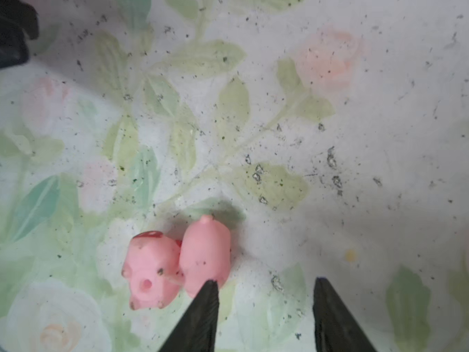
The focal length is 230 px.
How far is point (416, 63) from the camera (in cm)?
16.3
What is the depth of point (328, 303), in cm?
7.5
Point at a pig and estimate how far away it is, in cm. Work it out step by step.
Location: (205, 252)
Edge pixels: (179, 256), (231, 256)
Size in the image = 231 − 179 = 52 px
Real size ≈ 3.0 cm
Depth = focal length × real size ÷ size in the image = 230 × 3.0 ÷ 52 = 13.3 cm
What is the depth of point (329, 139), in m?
0.163
